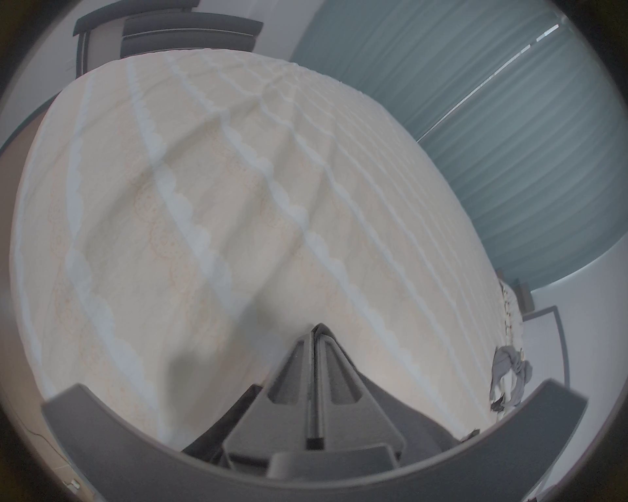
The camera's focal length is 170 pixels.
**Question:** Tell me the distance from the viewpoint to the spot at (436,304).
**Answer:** Roughly 20.7 centimetres.

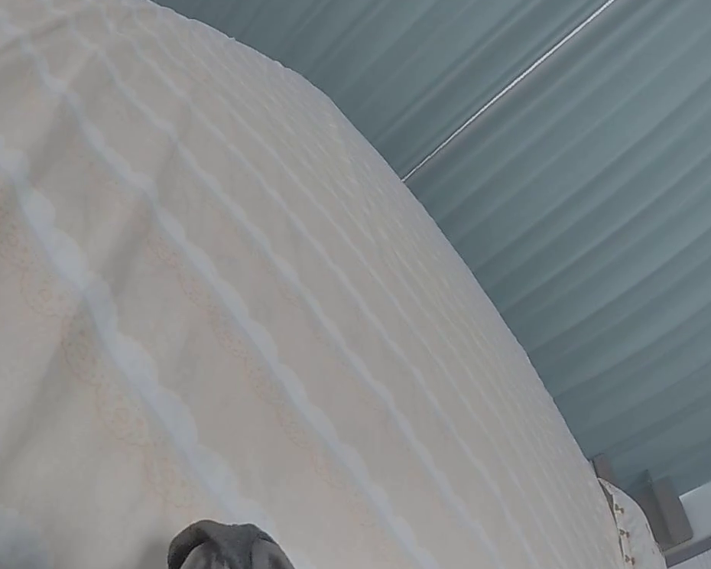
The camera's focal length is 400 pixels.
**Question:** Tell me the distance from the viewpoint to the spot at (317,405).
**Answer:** Roughly 21.7 centimetres.

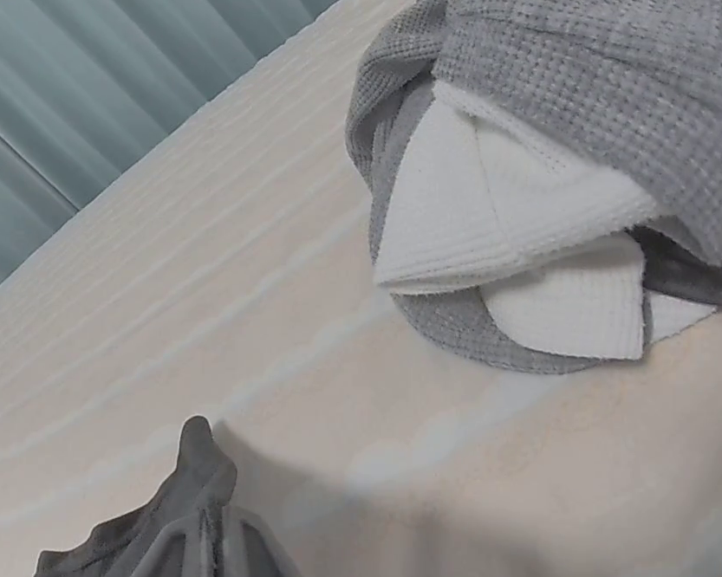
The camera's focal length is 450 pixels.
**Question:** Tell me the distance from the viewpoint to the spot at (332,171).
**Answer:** Roughly 33.8 centimetres.

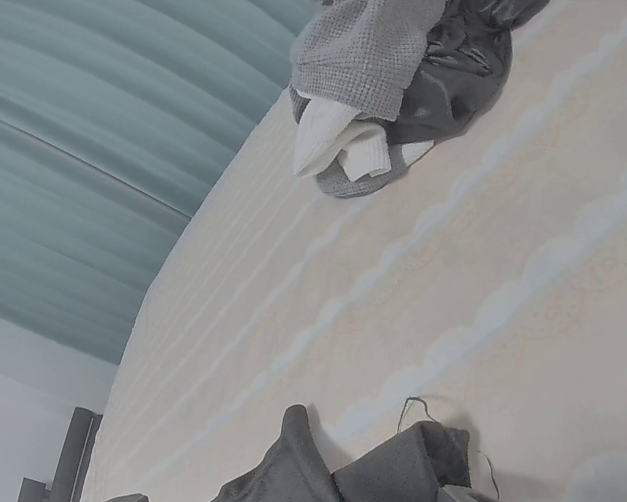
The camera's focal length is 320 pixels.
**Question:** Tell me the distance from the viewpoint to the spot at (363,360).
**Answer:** Roughly 16.8 centimetres.

